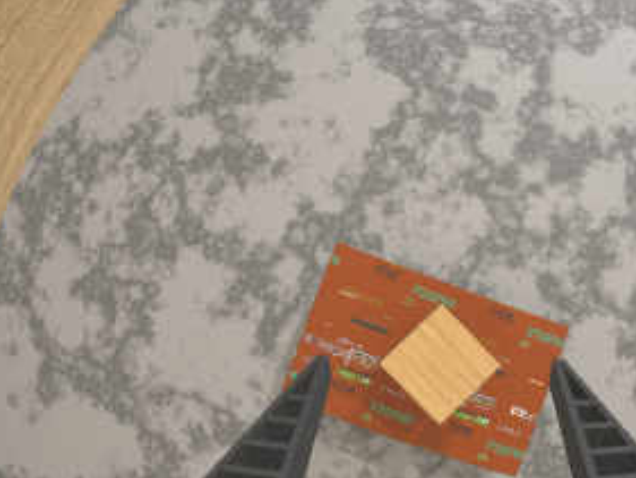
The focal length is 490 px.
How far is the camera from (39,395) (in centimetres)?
31.4

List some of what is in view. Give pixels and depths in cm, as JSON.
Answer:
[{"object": "box", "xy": [381, 316], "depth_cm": 24.4}, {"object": "cube", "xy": [440, 363], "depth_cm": 20.0}]

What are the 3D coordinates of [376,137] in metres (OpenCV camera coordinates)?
(0.035, -0.063, 0.301)

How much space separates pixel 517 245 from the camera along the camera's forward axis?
0.274 metres

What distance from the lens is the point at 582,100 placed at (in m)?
0.283

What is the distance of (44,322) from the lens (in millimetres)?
322

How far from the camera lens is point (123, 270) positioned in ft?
1.038

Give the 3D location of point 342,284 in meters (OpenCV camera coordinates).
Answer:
(0.013, 0.023, 0.251)

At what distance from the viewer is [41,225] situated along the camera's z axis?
336 mm

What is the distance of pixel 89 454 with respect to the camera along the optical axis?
300 mm

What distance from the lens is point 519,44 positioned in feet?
0.975
